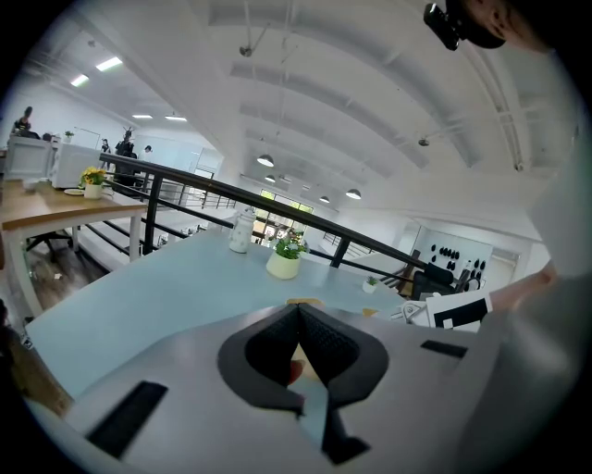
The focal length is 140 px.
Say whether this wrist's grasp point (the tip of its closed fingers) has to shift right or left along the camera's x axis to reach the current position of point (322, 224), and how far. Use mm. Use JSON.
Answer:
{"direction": "right", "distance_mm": 156}

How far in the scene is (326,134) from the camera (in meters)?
3.725

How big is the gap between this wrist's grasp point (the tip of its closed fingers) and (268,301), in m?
0.283

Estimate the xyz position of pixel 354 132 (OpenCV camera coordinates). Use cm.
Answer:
(161.9, -285.3, 327.9)

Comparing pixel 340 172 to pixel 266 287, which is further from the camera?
pixel 340 172

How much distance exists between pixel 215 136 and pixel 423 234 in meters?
7.928

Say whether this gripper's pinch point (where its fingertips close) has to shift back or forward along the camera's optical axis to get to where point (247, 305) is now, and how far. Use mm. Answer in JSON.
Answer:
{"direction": "forward", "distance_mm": 193}

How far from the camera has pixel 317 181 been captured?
618.6 centimetres

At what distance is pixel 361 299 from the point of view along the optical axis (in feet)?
1.761

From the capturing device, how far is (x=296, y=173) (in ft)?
19.590

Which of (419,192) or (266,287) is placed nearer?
(266,287)

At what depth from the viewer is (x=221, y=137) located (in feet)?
11.545

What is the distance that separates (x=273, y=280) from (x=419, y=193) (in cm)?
517.7

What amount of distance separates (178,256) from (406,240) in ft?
20.300

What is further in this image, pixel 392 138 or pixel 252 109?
pixel 252 109

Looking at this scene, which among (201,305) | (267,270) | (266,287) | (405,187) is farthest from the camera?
(405,187)

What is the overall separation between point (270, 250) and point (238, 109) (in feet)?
15.503

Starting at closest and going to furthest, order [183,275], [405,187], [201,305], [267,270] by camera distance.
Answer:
[201,305]
[183,275]
[267,270]
[405,187]

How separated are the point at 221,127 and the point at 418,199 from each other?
6.320m

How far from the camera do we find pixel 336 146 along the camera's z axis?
4.091 metres

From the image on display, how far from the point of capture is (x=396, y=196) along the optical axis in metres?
4.284

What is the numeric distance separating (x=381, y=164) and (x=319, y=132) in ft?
7.522

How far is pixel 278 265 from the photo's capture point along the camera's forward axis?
488 millimetres

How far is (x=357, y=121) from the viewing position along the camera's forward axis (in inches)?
112.89

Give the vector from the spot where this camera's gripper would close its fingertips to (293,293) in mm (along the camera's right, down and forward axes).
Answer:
(-20, 138, 321)

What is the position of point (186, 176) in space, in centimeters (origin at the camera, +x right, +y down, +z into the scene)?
(-72.4, -37.6, 73.5)

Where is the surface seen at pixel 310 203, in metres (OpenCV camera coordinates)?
(0.661, -1.556, 6.961)
